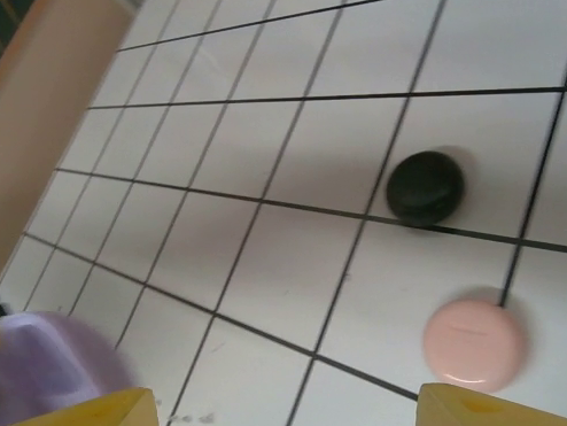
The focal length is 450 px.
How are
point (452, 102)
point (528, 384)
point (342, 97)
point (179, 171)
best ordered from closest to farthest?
1. point (528, 384)
2. point (452, 102)
3. point (342, 97)
4. point (179, 171)

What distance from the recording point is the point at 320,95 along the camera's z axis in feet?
1.30

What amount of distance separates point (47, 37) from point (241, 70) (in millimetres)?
379

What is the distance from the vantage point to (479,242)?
0.870 feet

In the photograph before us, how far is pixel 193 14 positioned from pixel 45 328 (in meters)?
0.57

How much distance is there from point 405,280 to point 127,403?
22.7cm

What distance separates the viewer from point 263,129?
0.42m

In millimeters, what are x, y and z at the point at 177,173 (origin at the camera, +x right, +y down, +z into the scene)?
(-109, -40, 467)

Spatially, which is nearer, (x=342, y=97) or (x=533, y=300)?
(x=533, y=300)

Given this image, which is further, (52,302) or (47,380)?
(52,302)

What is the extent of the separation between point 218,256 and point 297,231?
0.258ft

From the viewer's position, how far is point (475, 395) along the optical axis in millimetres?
81

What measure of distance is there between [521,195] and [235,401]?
0.23 meters

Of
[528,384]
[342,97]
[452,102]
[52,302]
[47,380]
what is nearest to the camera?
[47,380]

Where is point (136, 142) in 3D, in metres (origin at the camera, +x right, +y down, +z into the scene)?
(-0.176, -0.083, 0.544)

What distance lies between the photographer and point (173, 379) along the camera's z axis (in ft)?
1.15

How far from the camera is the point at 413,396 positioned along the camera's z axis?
0.25 metres

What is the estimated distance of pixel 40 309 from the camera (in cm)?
50.9

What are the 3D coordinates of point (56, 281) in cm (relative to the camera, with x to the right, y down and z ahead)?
(-26.3, 8.0, 51.5)

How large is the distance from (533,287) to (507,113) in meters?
0.12

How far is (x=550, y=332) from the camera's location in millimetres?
225

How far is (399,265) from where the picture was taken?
0.940ft

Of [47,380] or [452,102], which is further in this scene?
[452,102]
